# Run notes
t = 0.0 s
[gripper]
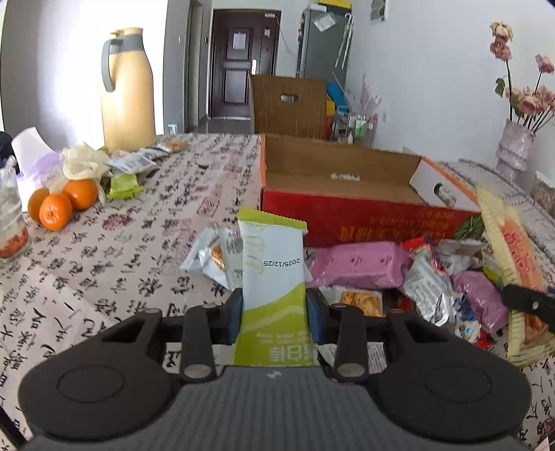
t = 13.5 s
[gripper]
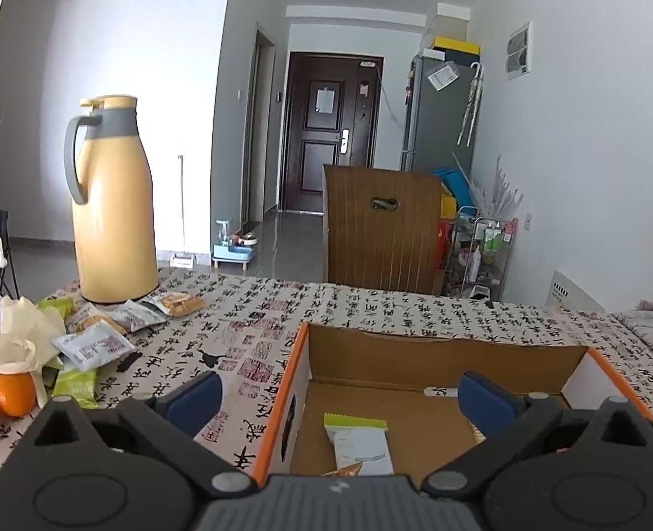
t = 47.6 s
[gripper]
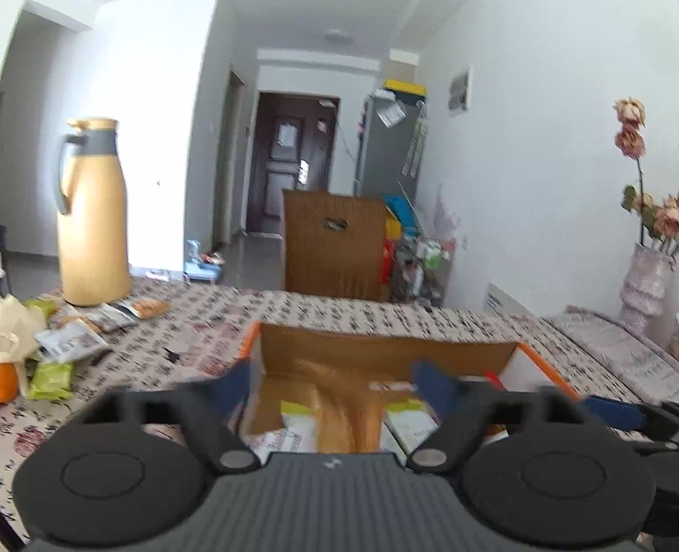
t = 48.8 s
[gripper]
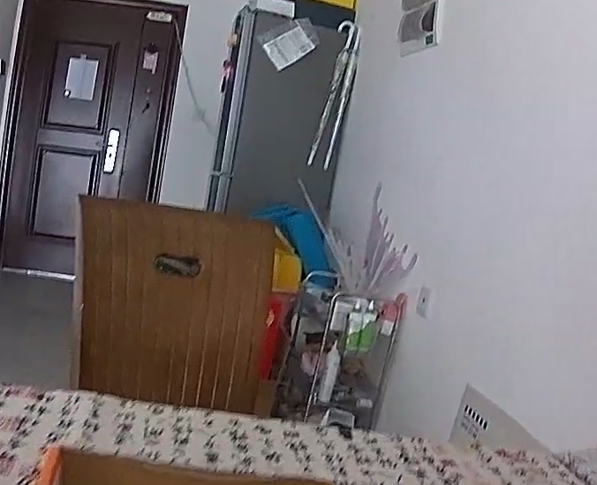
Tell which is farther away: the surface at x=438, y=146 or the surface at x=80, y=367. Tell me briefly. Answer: Looks like the surface at x=438, y=146.
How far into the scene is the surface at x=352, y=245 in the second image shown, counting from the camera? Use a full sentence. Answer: The camera is 44.0 in from the surface at x=352, y=245 in the second image shown.
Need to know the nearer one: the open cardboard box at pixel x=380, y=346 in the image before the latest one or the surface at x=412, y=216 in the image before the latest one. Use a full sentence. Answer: The open cardboard box at pixel x=380, y=346 in the image before the latest one is in front.
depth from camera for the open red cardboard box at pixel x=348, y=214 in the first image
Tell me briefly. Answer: Looks like 10.5 in.
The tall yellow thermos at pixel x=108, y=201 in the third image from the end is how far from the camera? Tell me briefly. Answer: Estimated at 18.0 in.
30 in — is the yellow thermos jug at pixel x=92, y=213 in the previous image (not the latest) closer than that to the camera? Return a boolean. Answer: true
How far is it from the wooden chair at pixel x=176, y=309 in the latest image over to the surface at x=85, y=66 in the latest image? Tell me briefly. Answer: Best guess: 148.8 in.
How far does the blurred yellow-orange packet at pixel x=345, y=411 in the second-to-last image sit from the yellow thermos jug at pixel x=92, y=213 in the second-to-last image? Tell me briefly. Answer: Close to 18.2 in.
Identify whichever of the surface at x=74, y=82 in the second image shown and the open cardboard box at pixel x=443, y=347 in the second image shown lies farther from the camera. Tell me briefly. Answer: the surface at x=74, y=82 in the second image shown
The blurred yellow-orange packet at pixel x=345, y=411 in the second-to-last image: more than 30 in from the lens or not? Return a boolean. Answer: false
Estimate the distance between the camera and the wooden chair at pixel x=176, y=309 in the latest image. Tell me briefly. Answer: 46.7 in, roughly.
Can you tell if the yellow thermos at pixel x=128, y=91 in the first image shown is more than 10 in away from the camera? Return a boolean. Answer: true
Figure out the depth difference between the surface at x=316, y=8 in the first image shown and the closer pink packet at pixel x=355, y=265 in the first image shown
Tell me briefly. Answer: It's 77.4 in farther away.
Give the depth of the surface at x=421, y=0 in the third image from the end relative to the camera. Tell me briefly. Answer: 123.2 in.
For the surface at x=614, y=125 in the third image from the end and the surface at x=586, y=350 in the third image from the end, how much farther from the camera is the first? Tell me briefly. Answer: Estimated 25.1 in.
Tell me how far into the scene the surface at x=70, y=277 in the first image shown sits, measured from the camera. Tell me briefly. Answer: 8.2 in from the camera.
